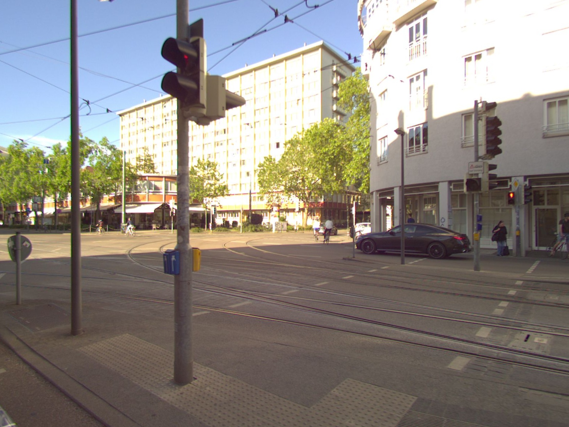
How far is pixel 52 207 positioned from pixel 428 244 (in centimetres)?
7755

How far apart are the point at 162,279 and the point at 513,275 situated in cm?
1053

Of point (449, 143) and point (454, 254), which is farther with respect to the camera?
point (449, 143)

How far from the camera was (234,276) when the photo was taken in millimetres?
11493

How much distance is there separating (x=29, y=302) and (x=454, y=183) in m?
17.8

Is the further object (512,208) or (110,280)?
(512,208)

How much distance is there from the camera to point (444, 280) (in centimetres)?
998

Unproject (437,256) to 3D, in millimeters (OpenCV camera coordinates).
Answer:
(6125, 1669, 14978)

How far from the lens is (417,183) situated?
19.8 metres

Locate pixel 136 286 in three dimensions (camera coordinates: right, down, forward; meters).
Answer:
(-4.14, 1.99, 10.03)

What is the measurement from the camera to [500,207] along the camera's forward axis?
1968cm

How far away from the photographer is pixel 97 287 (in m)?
10.2

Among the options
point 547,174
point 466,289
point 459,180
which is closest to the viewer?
point 466,289

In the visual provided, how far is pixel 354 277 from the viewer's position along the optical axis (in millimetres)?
10780

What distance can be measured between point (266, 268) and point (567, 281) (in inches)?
351

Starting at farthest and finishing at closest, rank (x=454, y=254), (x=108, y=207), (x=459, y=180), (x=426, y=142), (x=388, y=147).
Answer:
(x=108, y=207)
(x=388, y=147)
(x=426, y=142)
(x=459, y=180)
(x=454, y=254)

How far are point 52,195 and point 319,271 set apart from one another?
6075cm

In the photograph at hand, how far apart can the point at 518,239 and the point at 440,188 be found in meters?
4.00

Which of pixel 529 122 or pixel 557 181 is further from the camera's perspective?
pixel 557 181

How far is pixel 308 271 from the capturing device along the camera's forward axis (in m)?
12.4

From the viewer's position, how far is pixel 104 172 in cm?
5111

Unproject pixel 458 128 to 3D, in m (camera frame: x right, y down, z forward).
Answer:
(8.40, -3.98, 18.12)

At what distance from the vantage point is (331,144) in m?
39.9
